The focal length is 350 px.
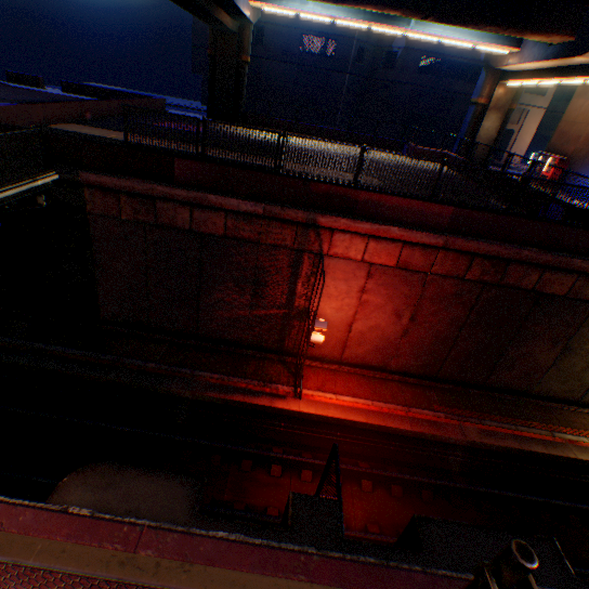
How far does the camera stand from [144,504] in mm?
3341

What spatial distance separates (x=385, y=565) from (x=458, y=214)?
11.2m

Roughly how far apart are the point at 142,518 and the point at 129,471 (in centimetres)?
52

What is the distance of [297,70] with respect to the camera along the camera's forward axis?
122 ft

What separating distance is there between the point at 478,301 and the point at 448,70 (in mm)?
35434

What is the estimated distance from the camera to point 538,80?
22993mm

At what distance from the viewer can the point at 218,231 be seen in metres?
11.8

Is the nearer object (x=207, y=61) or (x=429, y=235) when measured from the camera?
(x=429, y=235)

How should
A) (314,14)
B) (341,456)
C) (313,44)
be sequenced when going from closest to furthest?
(341,456)
(314,14)
(313,44)

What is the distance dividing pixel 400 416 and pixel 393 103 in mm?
36528

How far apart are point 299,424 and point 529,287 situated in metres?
9.41

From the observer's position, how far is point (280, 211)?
11217 millimetres

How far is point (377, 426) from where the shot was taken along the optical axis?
1252 centimetres

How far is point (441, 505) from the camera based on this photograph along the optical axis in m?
11.6

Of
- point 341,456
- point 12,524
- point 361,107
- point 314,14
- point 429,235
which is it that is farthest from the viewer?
point 361,107

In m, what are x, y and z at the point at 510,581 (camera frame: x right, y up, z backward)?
(0.75, -1.01, -1.26)

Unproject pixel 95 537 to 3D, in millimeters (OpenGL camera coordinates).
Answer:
(-1230, -1501, -2090)

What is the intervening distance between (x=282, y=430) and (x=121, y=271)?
8.39 meters

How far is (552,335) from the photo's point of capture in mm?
13475

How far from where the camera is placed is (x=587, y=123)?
82.1ft

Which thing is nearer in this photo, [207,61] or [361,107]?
[207,61]

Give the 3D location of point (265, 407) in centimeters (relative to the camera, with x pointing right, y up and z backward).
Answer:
(-105, -402, -1230)

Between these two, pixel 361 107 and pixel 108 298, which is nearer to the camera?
pixel 108 298
